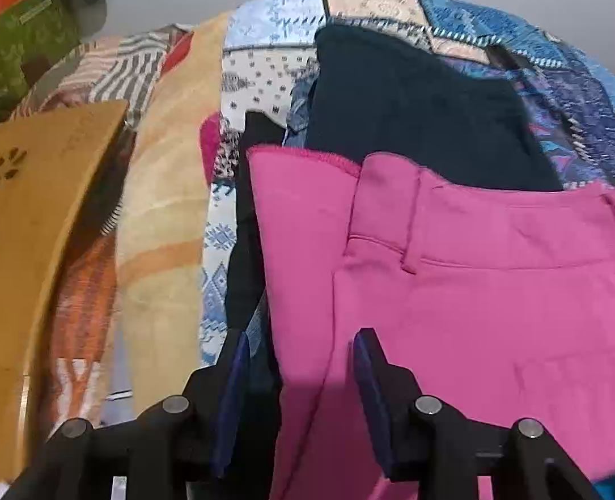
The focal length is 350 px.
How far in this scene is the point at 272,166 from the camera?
0.492 feet

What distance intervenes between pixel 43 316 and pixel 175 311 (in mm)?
143

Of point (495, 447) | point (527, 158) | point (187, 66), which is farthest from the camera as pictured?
point (187, 66)

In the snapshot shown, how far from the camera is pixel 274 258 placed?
136 millimetres

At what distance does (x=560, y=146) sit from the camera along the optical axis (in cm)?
31.7

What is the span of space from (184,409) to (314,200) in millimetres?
100

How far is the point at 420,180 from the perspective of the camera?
153mm

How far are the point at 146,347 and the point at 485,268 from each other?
8.14 inches

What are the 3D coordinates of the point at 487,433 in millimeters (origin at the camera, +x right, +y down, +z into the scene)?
(44, 45, 69)

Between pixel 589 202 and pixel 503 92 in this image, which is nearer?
pixel 589 202

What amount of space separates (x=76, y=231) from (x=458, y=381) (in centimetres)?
34.6

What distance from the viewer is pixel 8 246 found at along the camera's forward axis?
257 millimetres

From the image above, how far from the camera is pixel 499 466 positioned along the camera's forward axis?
0.061 m

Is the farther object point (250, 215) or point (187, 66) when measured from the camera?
point (187, 66)

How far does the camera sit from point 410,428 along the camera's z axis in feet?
0.236

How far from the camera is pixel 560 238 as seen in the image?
152 millimetres

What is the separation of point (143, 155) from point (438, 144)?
26.5cm

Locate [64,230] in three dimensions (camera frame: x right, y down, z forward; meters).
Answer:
(-0.232, -0.019, 0.275)

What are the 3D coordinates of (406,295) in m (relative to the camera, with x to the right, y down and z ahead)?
(0.041, 0.019, 0.141)

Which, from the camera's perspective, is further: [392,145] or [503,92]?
[503,92]

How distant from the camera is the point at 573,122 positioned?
327 mm

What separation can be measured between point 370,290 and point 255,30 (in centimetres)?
35.7

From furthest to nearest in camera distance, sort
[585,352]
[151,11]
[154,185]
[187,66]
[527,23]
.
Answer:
[151,11], [527,23], [187,66], [154,185], [585,352]
